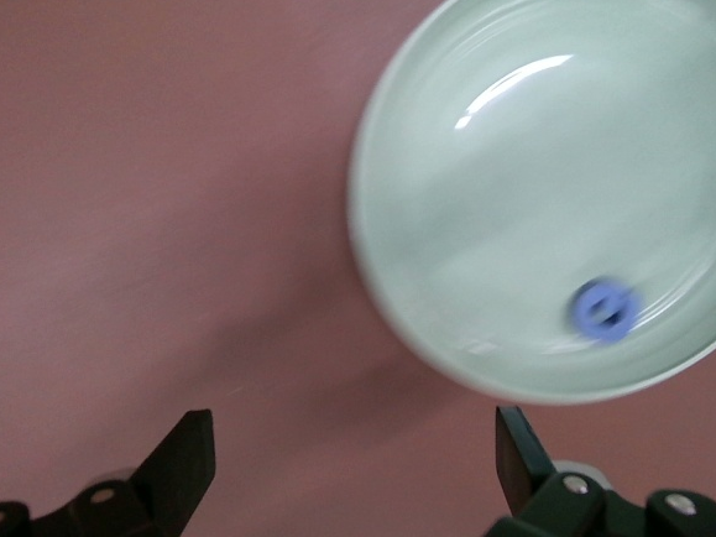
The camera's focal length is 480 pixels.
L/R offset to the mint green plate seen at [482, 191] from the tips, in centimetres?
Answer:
5.7 centimetres right
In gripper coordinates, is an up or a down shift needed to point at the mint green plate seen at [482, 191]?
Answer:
up
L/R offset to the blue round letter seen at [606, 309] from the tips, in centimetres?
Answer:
11.9 centimetres right
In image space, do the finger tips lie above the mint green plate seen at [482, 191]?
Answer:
no
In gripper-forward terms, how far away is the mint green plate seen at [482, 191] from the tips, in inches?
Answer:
2.8 inches
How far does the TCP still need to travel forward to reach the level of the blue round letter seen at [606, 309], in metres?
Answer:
0.070 metres
